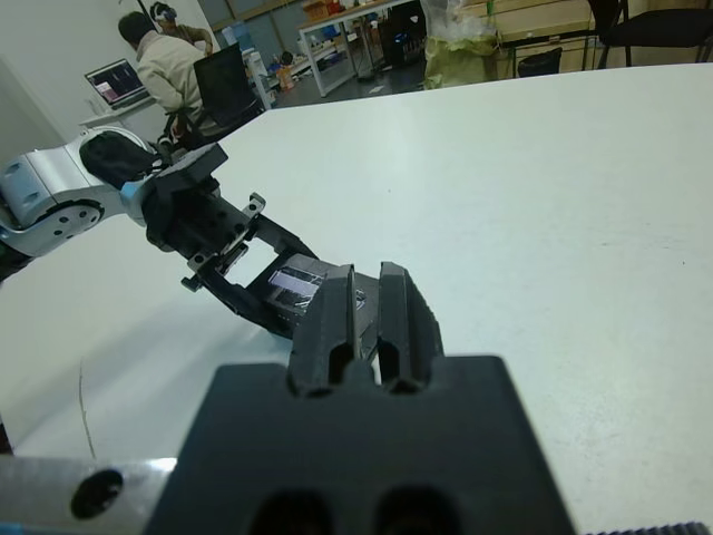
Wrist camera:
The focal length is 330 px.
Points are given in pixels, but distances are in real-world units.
A straight line from point x=609, y=177 to point x=439, y=66 would be 2.388 m long.
Between point x=136, y=243 and point x=439, y=66, the one closer to the camera is point x=136, y=243.
distance from point x=679, y=305 to point x=247, y=83 is roughly 2.541 m
Point x=159, y=252 and point x=136, y=243 are 0.086 m apart.
Along the camera's viewing axis, point x=609, y=177 is 0.311 m out.
The depth of point x=159, y=252 is 0.471 m.
Judging by eye, point x=134, y=125 is 2.446 m from the camera.
From the viewpoint of this photo, point x=679, y=305 is 0.205 m away.
